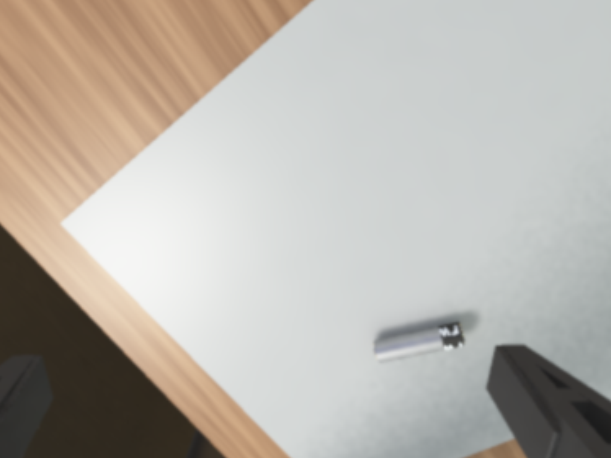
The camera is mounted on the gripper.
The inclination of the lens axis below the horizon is 66 deg.
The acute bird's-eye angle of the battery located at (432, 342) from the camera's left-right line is 20 deg.
